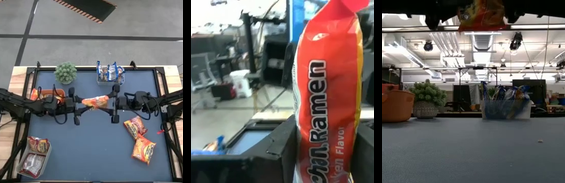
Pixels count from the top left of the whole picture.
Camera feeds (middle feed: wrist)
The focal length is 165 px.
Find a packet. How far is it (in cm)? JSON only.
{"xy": [328, 91], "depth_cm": 7.3}
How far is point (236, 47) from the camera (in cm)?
424.1
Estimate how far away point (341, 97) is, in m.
0.073
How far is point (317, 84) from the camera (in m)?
0.073
